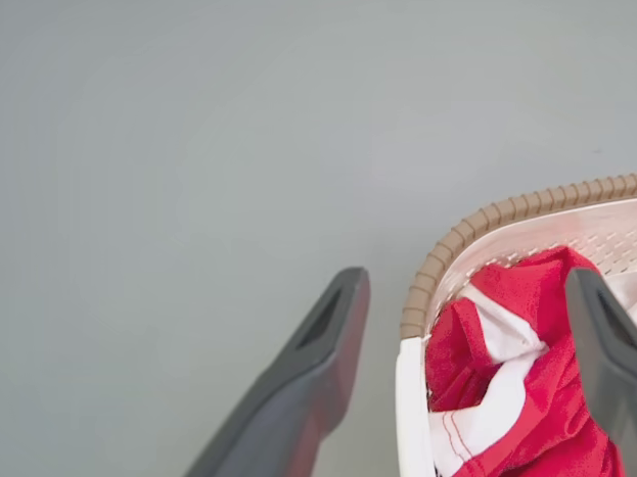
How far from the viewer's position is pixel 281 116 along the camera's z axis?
1.333 feet

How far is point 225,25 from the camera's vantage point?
441mm

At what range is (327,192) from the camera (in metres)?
0.381

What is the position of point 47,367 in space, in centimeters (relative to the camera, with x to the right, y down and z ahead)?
(-16.3, 8.0, 35.2)

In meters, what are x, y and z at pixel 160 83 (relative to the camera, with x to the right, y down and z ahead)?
(-0.115, -0.117, 0.423)

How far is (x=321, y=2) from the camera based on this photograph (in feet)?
1.461

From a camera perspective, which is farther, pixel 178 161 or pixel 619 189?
pixel 178 161

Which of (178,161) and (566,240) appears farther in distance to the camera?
(178,161)

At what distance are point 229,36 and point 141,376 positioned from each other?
267mm

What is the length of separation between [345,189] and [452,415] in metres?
0.200

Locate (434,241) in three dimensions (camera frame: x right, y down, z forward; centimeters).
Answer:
(8.2, 0.2, 36.0)

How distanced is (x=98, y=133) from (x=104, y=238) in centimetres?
8.3

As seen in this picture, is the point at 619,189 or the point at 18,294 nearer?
the point at 619,189

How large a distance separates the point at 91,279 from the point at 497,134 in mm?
306

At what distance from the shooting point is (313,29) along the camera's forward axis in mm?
435

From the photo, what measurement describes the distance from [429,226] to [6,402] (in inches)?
11.24

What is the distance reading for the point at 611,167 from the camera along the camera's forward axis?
369mm

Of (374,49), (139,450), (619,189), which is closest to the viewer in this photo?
(619,189)

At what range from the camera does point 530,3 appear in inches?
17.11

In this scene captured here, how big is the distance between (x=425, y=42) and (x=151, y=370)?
324mm

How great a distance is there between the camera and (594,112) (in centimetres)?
39.0

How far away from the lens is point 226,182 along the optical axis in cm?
38.9

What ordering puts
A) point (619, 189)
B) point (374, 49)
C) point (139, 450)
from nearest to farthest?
point (619, 189), point (139, 450), point (374, 49)
